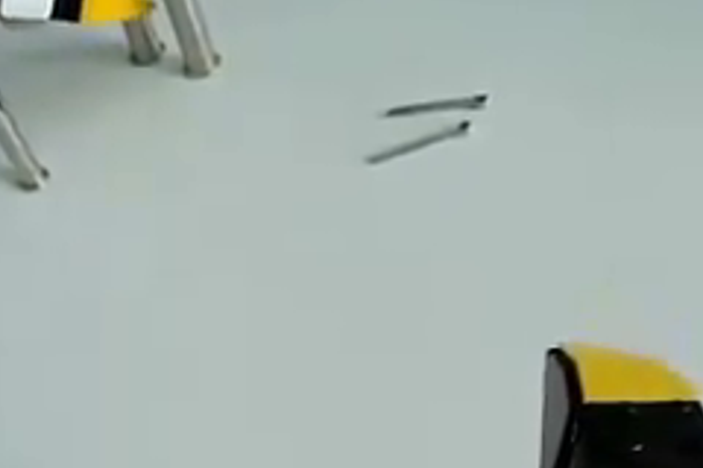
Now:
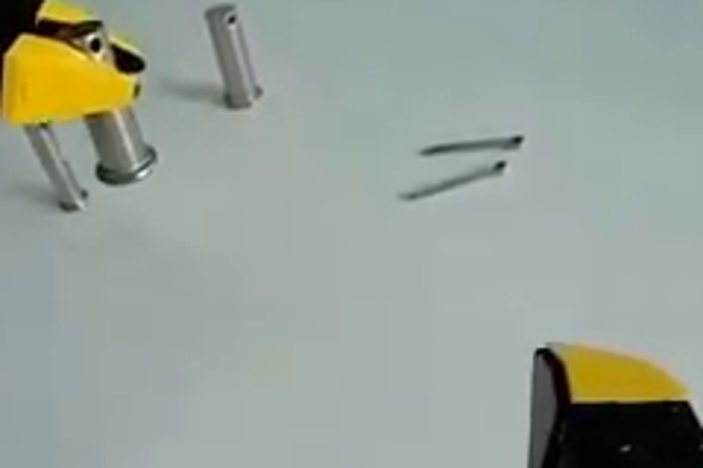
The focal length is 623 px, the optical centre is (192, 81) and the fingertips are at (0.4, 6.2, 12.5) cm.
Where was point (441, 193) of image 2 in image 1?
[406, 155]
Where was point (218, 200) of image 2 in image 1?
[180, 169]
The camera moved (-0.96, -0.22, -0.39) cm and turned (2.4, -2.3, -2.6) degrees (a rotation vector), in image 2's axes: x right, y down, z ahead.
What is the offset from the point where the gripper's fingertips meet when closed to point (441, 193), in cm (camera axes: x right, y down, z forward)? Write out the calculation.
Match in image 1: (406, 155)
Lens distortion: too large to triangulate
Depth ≈ 27.7 cm
Right of the camera ≈ 11.9 cm
Down from the camera ≈ 5.3 cm
Offset = (right, down, depth) - fingertips = (11.9, 5.3, 27.7) - (0.4, 6.2, 12.5) = (11.5, -0.9, 15.2) cm
Between the fingers? no
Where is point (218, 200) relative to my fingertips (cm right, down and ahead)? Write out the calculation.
Match in image 1: (180, 169)
Lens distortion: small
Without the rotation = (180, 169) rotated by (-2.4, 2.3, 2.6) degrees = (200, 196)
Parallax in x = 200 - 218 = -18 px
Pixels from centre = 200 - 192 = 8 px
Depth = (focal length · move right - pixels from centre · move ahead) / parallax = (623 · (-0.96) - 8 · (-0.39)) / (-18) = (-598.08 - (-3.12)) / (-18) = -594.96 / (-18) = 33.1 cm
Right of the camera = (x - centre x) · depth / focal length = (218 - 192) · 33.1 / 623 = 1.4 cm
Down from the camera = (y - centre y) · depth / focal length = (200 - 81) · 33.1 / 623 = 6.3 cm
Offset = (right, down, depth) - fingertips = (1.4, 6.3, 33.1) - (0.4, 6.2, 12.5) = (1.0, 0.1, 20.6) cm
Between the fingers? no
